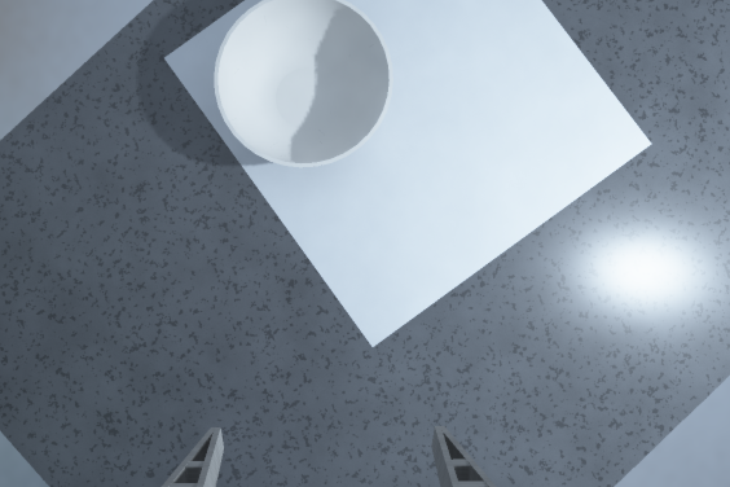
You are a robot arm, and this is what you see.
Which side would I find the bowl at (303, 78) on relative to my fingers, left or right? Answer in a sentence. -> The bowl is positioned to the gripper's left.
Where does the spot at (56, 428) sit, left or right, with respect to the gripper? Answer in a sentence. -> To center on the spot at (56, 428), the arm must translate left.
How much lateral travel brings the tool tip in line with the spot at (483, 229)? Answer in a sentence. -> Laterally, the spot at (483, 229) lies away from the gripper tips by 0.131 m right.
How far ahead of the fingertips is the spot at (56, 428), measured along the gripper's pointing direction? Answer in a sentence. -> The spot at (56, 428) lies ahead of the gripper tips, along the gripper axis, by 0.174 m.
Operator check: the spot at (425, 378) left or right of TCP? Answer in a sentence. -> To reach the spot at (425, 378), the hand has to go right.
